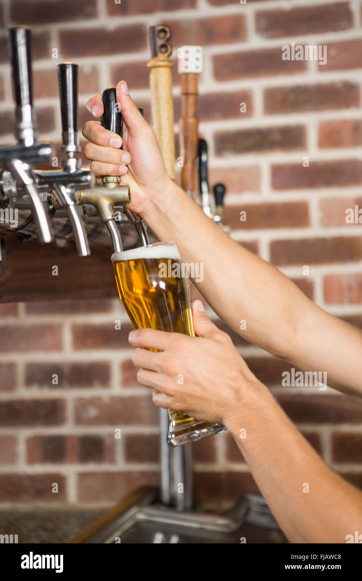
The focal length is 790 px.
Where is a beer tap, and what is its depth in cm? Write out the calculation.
Location: (70, 162)
Endpoints: (65, 62), (79, 254)
Size in the image = √((79 − 65)² + (254 − 62)²) = 193 px
Physical size ≈ 18.9 cm
Depth = focal length × physical size / size in the image = 790 × 18.9 / 193 = 77.4 cm
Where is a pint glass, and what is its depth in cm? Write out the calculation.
Location: (160, 312)
Endpoints: (143, 247), (193, 441)
Size in the image = √((193 − 143)² + (441 − 247)²) = 200 px
Physical size ≈ 20.6 cm
Depth = focal length × physical size / size in the image = 790 × 20.6 / 200 = 81.4 cm
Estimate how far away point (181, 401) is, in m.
0.819
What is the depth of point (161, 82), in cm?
101.2
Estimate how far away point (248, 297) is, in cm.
104.2
